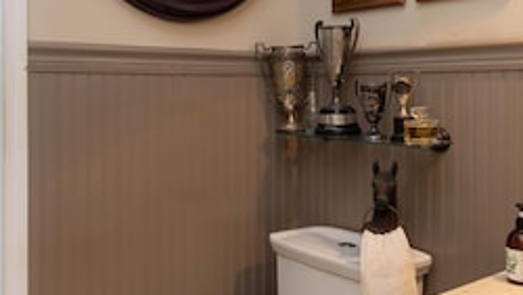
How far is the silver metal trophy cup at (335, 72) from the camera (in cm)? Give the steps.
Edges: (336, 23), (339, 136)
Real span ≈ 35.6 cm
Span in the image = √((339 − 336)² + (136 − 23)²) = 113 px
Focal length ≈ 600 px
Depth = focal length × real span ÷ span in the image = 600 × 35.6 ÷ 113 = 189.0 cm
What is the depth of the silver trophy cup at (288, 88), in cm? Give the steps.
Edges: (284, 45), (284, 132)
Real span ≈ 29.3 cm
Span in the image = 132 − 45 = 87 px
Depth = focal length × real span ÷ span in the image = 600 × 29.3 ÷ 87 = 202.1 cm
